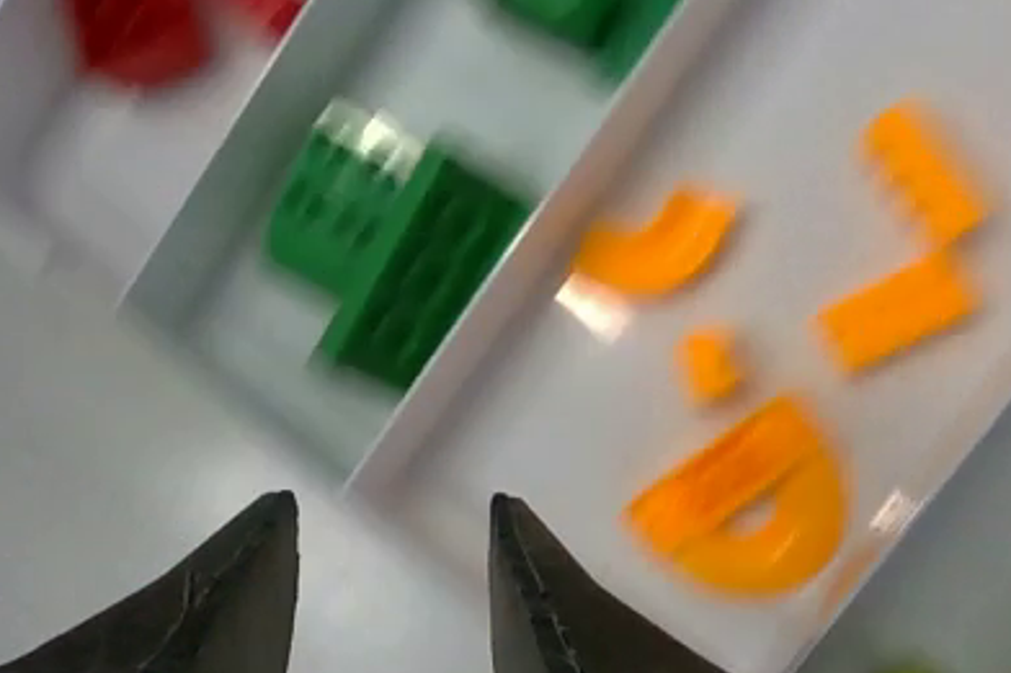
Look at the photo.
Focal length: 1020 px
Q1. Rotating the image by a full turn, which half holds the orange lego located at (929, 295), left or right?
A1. Right.

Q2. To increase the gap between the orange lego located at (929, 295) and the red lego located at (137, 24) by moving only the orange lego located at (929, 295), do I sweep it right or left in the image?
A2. Right.

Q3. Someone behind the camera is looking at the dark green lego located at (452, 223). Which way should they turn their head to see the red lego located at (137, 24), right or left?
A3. Left.

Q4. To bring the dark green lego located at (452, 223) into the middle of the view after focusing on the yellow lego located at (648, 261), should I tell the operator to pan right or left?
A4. Left.

